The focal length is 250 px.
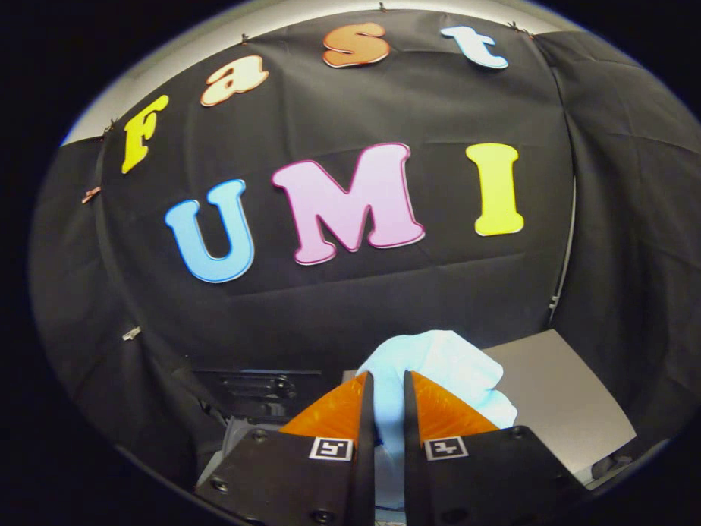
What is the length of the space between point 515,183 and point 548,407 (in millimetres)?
632

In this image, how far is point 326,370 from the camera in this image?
2.671 feet

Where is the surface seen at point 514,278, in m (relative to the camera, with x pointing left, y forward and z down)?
(-0.503, 0.647, 0.050)

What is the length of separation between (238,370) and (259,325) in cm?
32.4

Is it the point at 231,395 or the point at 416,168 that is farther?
the point at 416,168

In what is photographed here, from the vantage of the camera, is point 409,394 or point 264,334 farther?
point 264,334

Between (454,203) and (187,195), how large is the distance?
0.779 meters

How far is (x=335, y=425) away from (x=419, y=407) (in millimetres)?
39

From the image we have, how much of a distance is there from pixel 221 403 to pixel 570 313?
3.827 feet

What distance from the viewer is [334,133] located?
551 mm

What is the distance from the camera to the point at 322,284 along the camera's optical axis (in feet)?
2.273

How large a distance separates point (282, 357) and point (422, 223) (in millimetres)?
681

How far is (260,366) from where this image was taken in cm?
82.9

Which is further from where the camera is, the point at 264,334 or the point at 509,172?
the point at 264,334

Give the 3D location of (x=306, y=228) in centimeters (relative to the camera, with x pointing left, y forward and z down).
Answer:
(11.8, 64.1, -10.2)

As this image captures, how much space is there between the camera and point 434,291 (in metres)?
0.680

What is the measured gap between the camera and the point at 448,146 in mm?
535

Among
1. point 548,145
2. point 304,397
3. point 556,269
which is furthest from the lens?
point 556,269

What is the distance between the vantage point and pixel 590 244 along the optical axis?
0.506 meters

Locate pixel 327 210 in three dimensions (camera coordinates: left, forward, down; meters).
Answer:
(0.062, 0.621, -0.152)

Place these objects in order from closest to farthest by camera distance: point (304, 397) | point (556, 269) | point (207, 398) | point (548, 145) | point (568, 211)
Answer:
point (304, 397), point (548, 145), point (568, 211), point (556, 269), point (207, 398)

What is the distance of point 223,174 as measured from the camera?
0.599 m

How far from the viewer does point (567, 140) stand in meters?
0.458
